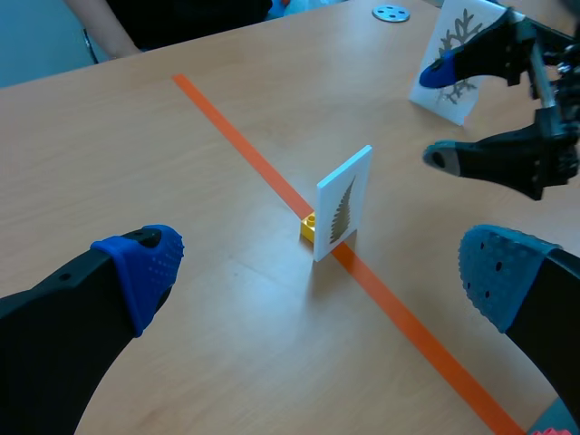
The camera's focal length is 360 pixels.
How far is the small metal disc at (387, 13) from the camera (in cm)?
73.9
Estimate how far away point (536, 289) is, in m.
0.077
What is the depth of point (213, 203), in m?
0.384
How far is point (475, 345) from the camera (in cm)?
30.4
